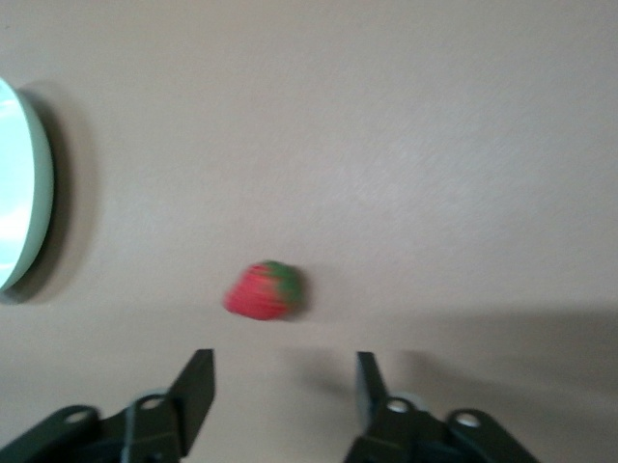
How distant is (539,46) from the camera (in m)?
0.160

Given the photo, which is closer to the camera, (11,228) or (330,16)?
(330,16)

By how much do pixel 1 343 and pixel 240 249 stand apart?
26.9 centimetres

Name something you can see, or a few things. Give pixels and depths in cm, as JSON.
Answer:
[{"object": "strawberry", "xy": [261, 291], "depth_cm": 19.5}]

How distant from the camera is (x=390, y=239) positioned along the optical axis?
0.185 meters

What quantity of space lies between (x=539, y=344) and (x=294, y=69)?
183mm

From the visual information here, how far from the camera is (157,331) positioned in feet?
0.818

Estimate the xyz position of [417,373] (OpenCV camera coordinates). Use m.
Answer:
(0.051, 0.068, 0.178)

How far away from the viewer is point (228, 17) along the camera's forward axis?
0.230 metres

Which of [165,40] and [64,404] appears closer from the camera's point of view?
[165,40]

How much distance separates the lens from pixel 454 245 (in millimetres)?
173

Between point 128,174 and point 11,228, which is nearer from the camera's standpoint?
point 128,174

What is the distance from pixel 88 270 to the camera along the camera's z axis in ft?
0.920

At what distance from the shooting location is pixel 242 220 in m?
0.222

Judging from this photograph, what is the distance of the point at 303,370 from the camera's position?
0.204 m

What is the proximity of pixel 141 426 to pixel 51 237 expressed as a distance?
0.856 feet

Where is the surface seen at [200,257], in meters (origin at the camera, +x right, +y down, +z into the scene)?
(-0.070, 0.015, 0.235)

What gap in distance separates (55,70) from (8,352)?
0.799ft
